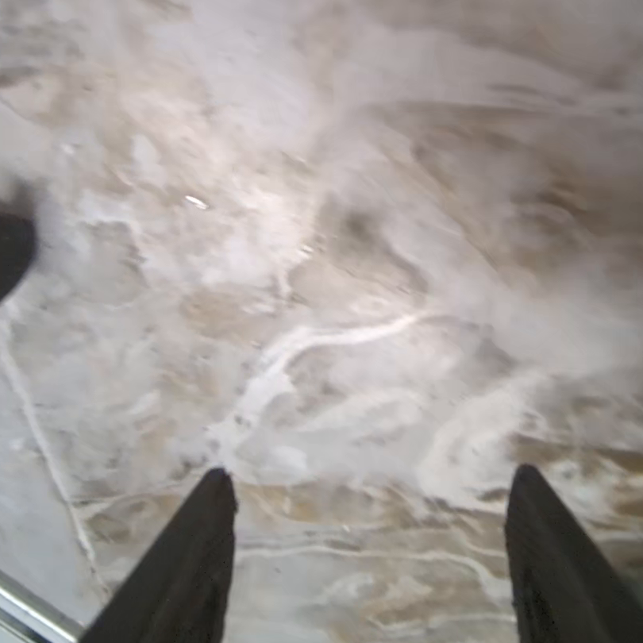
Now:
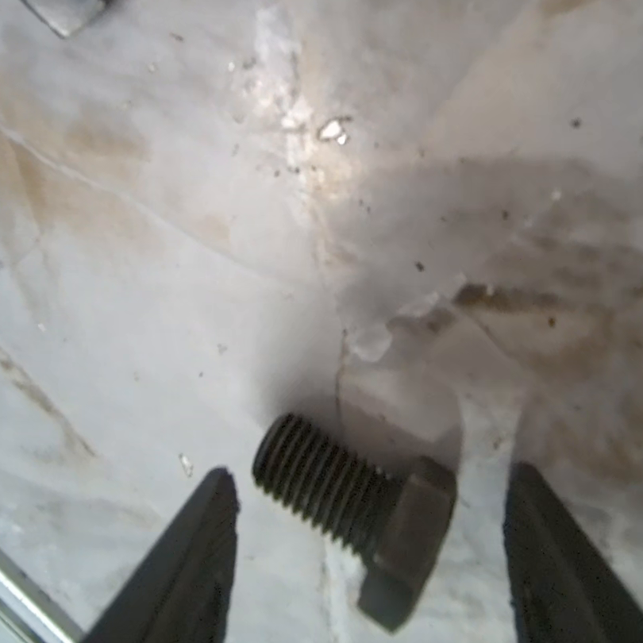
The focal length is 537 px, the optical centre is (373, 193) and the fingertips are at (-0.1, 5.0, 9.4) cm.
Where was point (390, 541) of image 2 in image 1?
out of view
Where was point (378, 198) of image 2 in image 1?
out of view
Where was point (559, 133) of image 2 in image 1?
out of view
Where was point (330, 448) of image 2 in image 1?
out of view
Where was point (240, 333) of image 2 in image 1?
out of view
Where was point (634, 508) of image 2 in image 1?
[138, 214]
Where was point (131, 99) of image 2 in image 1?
out of view
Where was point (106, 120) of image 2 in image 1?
out of view
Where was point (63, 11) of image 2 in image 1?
out of view
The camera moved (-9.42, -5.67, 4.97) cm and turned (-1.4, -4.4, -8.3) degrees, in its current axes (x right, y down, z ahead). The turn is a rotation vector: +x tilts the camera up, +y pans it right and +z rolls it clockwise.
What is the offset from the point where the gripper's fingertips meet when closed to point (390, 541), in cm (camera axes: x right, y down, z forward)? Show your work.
Same point in image 1: out of view, so can't triangulate
Depth ≈ 8.2 cm
Right of the camera ≈ 0.3 cm
Down from the camera ≈ 5.0 cm
From the fingertips = (right, down, depth) − fingertips = (0.3, 5.0, 8.2) − (-0.1, 5.0, 9.4) = (0.4, 0.0, -1.2) cm
Would closing now pinch that exact spot? yes
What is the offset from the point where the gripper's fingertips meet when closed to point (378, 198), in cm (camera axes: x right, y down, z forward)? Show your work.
Same point in image 1: out of view, so can't triangulate
Depth ≈ 8.5 cm
Right of the camera = (x − centre x) × depth ÷ focal length = (378 − 373) × 8.5 ÷ 537 = 0.1 cm
Down from the camera = (y − centre y) × depth ÷ focal length = (198 − 193) × 8.5 ÷ 537 = 0.1 cm
From the fingertips = (right, down, depth) − fingertips = (0.1, 0.1, 8.5) − (-0.1, 5.0, 9.4) = (0.2, -4.9, -0.9) cm
Would closing now pinch that exact spot? no
